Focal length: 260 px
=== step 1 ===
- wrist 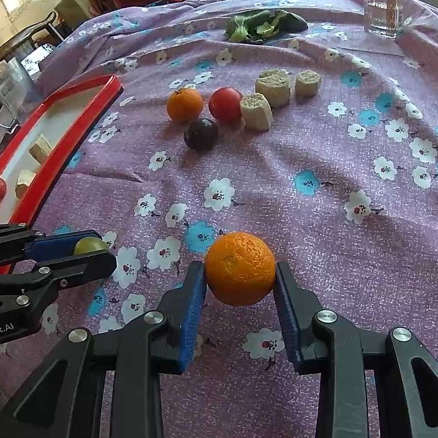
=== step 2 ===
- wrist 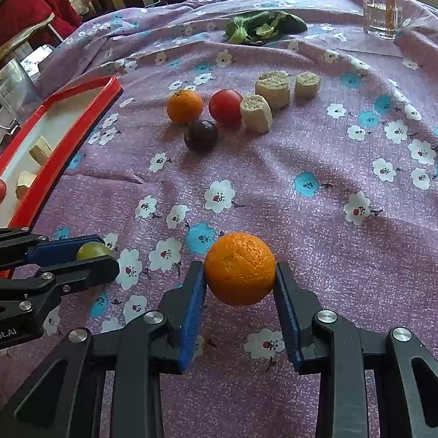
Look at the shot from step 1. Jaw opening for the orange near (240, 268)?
Approx. 3.2 cm.

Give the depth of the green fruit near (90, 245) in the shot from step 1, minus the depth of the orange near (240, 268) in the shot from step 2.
4.2 cm.

